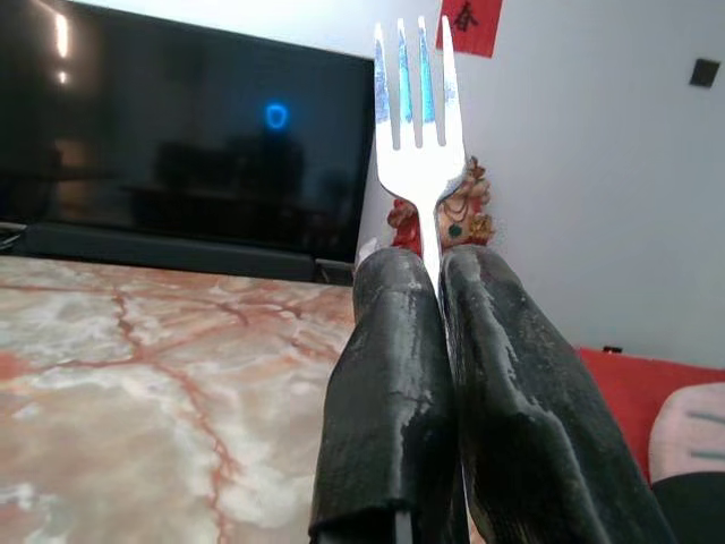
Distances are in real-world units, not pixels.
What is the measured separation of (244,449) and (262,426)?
0.034 metres

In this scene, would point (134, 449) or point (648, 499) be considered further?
point (134, 449)

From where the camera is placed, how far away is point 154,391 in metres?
0.420

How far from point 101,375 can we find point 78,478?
14.5 centimetres

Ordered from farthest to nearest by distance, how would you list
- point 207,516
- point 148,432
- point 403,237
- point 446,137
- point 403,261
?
point 403,237
point 148,432
point 207,516
point 446,137
point 403,261

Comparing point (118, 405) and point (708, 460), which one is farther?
point (708, 460)

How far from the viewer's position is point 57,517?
0.900 feet

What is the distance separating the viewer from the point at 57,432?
1.137 ft

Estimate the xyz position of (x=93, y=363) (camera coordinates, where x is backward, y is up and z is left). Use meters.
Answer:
(-0.452, -0.097, 0.272)

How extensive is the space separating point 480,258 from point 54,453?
0.369 m

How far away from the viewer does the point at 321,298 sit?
2.485 feet

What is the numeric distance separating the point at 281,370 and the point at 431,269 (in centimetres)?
41.9

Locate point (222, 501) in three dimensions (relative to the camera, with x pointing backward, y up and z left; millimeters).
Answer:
(-304, -159, 95)

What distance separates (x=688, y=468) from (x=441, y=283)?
2.299 ft

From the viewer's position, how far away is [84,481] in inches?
11.96

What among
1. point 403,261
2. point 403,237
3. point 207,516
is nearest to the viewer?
point 403,261

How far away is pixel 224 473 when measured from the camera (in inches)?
13.01

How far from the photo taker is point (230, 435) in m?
0.373

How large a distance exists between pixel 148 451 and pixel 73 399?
0.105 m

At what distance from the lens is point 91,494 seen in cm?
29.3

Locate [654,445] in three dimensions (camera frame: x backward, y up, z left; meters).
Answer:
(-0.657, -0.263, -0.432)

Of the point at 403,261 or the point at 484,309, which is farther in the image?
the point at 403,261

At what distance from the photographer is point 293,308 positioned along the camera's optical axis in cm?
69.0
